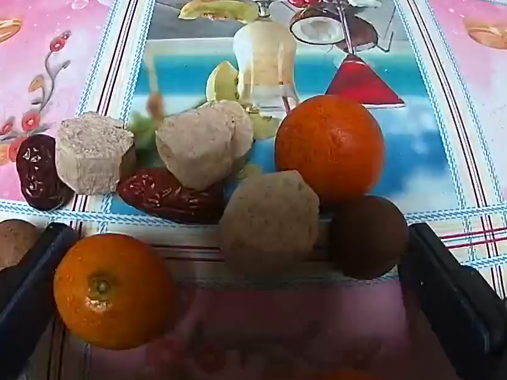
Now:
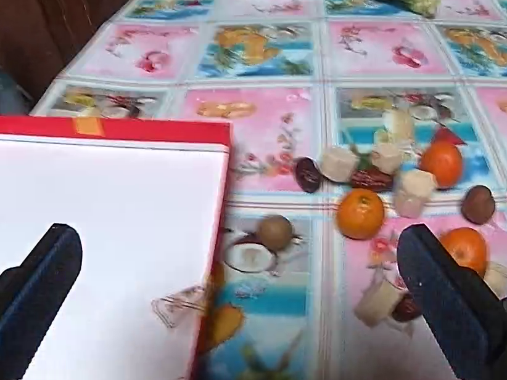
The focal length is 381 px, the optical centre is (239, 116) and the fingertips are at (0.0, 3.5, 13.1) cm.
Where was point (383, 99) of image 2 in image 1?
[244, 1]
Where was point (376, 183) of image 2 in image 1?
[169, 207]
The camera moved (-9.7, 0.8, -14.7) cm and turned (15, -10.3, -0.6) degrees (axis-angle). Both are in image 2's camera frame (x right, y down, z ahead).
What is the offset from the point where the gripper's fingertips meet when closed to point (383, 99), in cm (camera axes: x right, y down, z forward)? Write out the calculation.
Same point in image 1: (244, 1)
Lens distortion: too large to triangulate
Depth: about 33.3 cm
Right of the camera: about 13.3 cm
Down from the camera: about -1.5 cm
From the fingertips = (right, down, depth) - fingertips = (13.3, -1.5, 33.3) - (0.0, 3.5, 13.1) = (13.3, -5.0, 20.2) cm
Is that point where the fingertips would close? no
